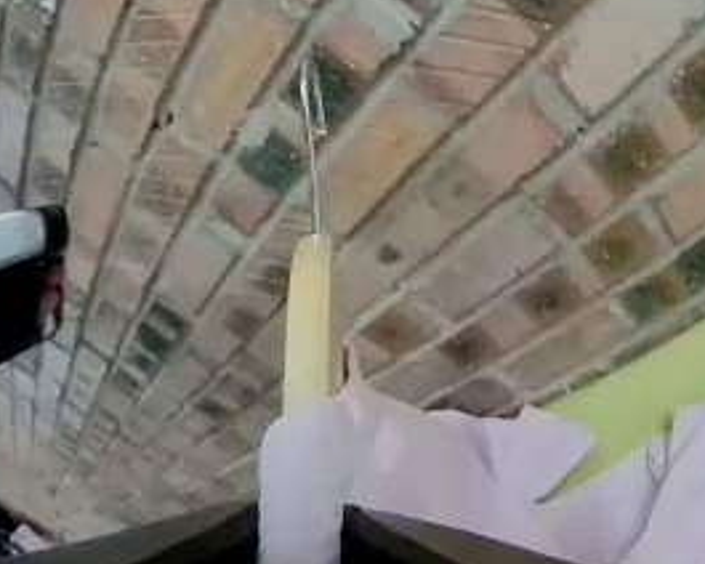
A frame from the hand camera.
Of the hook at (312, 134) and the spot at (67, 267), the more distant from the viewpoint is the spot at (67, 267).
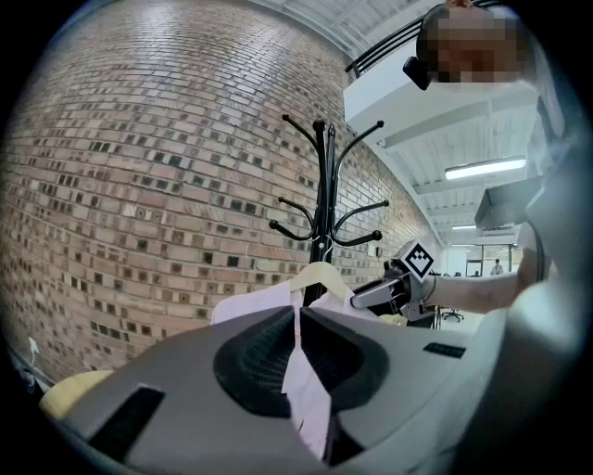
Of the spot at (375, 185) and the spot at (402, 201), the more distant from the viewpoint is the spot at (402, 201).
